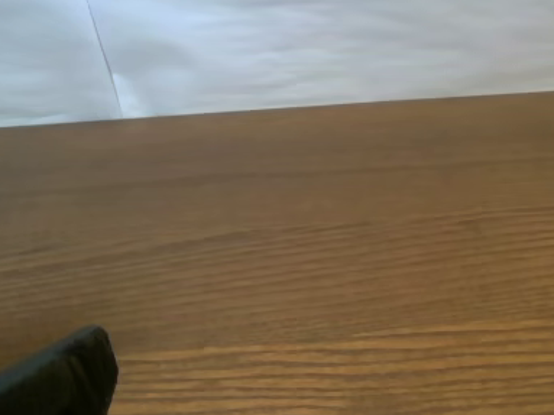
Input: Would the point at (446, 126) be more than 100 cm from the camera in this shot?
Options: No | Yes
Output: No
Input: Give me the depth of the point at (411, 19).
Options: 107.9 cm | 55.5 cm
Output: 55.5 cm
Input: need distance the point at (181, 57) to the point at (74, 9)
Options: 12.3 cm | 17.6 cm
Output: 12.3 cm
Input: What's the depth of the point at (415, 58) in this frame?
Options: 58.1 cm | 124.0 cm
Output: 58.1 cm
